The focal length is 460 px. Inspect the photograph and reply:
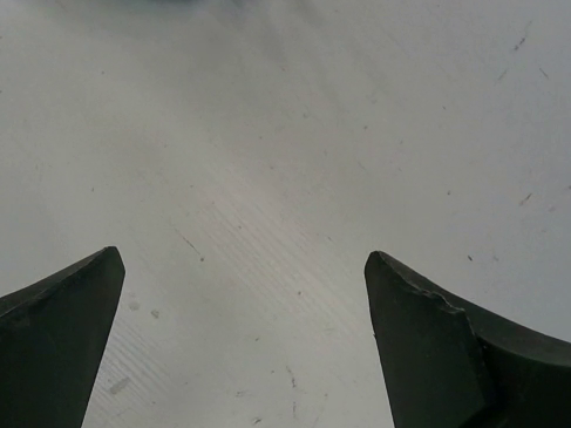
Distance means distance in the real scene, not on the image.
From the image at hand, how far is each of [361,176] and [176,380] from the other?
0.642ft

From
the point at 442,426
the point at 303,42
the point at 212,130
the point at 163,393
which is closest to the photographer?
the point at 442,426

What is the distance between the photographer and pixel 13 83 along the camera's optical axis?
312 mm

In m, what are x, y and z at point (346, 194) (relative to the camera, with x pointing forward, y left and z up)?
(0.344, -0.045, 0.015)

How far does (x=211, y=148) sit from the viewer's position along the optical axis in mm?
331

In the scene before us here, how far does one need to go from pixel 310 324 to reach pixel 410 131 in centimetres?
16.6

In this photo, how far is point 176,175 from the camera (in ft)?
1.06

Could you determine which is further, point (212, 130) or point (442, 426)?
point (212, 130)

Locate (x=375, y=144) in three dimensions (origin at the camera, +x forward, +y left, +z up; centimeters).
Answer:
(35.3, -6.8, 5.3)

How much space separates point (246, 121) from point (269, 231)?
0.08 meters

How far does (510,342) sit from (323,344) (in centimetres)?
25.4

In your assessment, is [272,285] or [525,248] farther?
[525,248]

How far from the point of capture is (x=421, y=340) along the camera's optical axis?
105 millimetres

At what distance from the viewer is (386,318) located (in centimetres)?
13.2

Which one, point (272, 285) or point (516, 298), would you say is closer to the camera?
point (272, 285)

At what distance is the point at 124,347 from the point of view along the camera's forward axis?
0.30 meters

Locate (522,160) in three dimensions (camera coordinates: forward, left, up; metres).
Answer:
(0.373, -0.189, 0.043)

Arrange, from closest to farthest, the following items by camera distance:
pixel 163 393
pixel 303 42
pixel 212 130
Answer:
pixel 163 393
pixel 212 130
pixel 303 42

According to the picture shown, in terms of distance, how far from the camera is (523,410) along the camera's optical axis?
6.7 centimetres

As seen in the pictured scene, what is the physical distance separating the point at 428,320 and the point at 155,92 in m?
0.28

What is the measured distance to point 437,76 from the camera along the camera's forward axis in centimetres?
37.1

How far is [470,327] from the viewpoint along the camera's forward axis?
9.0 cm

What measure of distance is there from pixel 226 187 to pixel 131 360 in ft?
0.44
